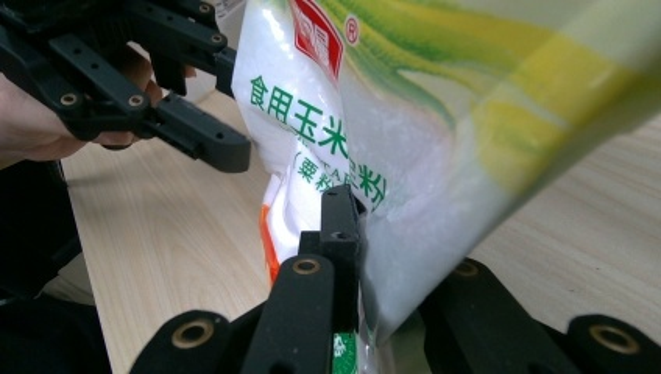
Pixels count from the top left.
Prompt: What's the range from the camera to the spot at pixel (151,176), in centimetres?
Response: 30.9 cm.

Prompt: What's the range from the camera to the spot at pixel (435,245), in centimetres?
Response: 5.6 cm.

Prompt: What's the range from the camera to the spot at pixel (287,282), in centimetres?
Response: 6.3 cm.

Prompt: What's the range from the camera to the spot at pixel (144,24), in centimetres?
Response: 16.7 cm.

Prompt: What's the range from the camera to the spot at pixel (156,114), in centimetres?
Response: 13.9 cm.

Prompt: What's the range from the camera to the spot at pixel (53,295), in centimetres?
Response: 39.7 cm.

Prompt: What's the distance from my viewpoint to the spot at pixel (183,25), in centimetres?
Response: 16.7 cm.

